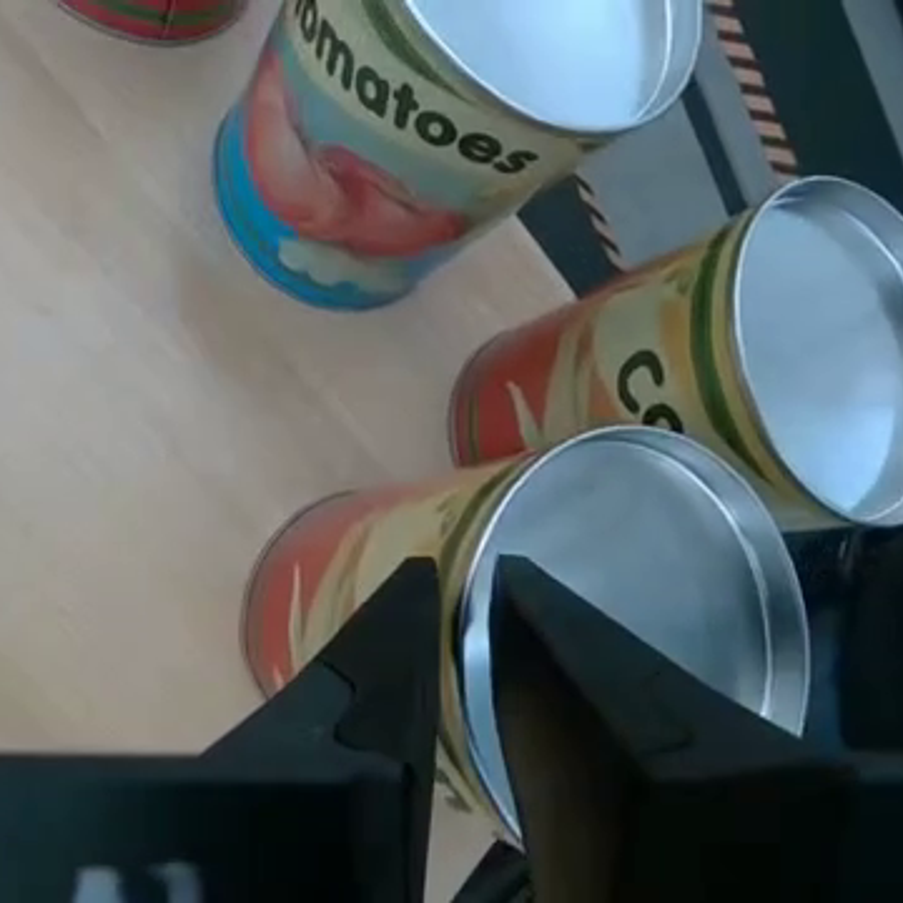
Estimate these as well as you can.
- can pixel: (643, 590)
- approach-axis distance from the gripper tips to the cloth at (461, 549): no cloth visible
